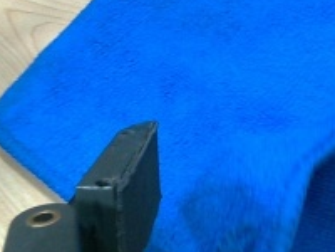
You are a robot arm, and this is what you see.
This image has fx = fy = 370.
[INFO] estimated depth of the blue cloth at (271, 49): 14.2 centimetres
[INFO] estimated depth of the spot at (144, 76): 16.3 centimetres
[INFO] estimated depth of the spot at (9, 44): 21.3 centimetres
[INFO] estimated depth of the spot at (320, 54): 12.9 centimetres
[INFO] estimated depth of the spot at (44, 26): 21.0 centimetres
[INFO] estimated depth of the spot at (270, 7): 15.7 centimetres
